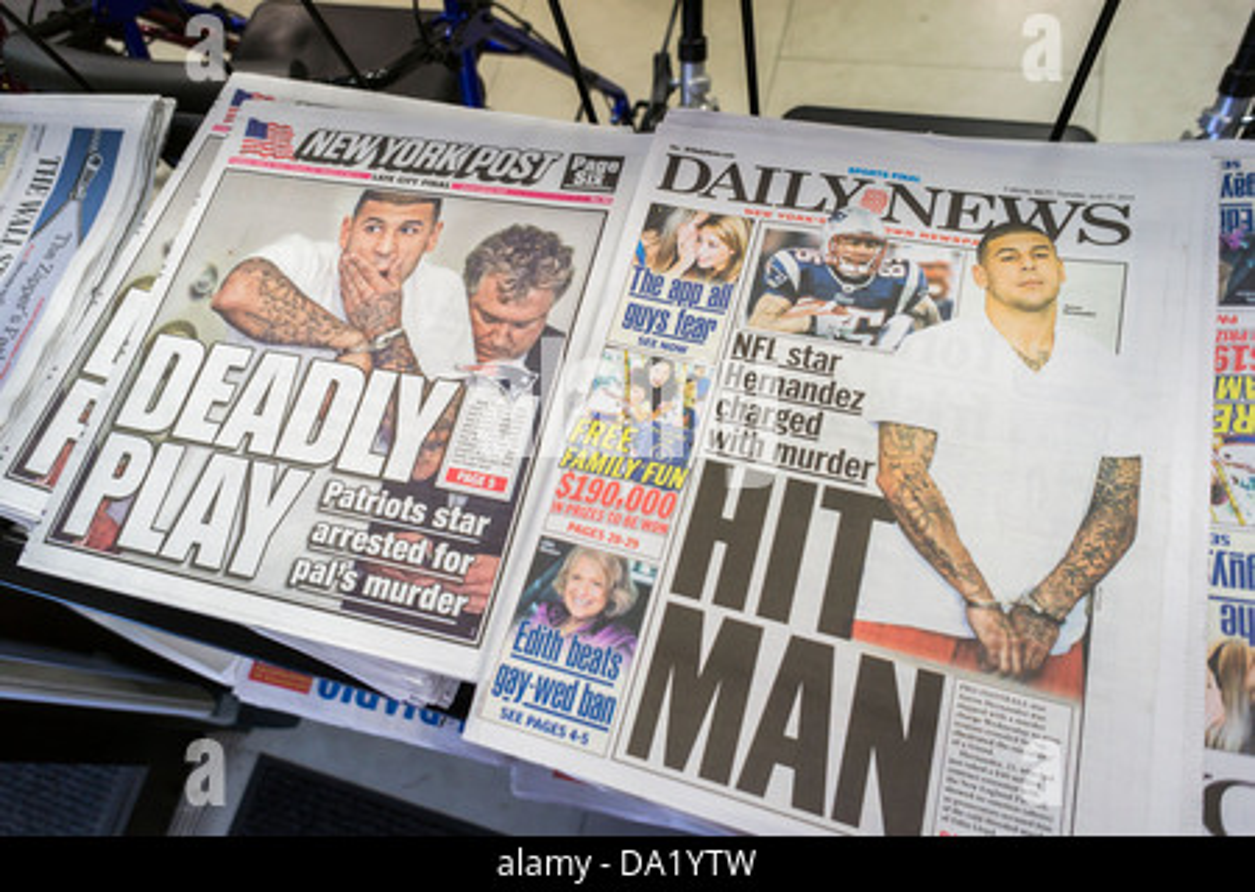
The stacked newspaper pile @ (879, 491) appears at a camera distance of 16.9 in.
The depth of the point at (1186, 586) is 15.5 in.
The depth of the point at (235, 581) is 17.8 in.
